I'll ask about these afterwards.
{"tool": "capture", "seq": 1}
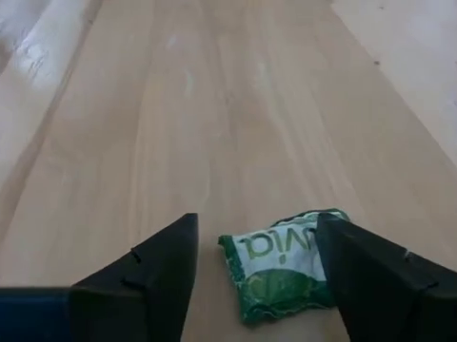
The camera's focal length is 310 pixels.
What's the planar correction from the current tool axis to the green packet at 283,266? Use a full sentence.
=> Before approaching the green packet at 283,266, the arm must first move 7 mm right and 6 mm down.
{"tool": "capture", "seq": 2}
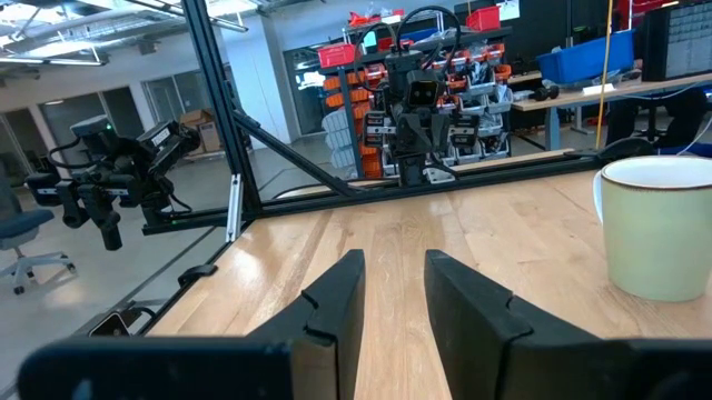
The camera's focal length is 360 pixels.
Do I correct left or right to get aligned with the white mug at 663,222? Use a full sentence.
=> Relative to the end effector, the white mug at 663,222 falls on the right.
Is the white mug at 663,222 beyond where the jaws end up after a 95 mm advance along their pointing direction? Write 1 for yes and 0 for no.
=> 1
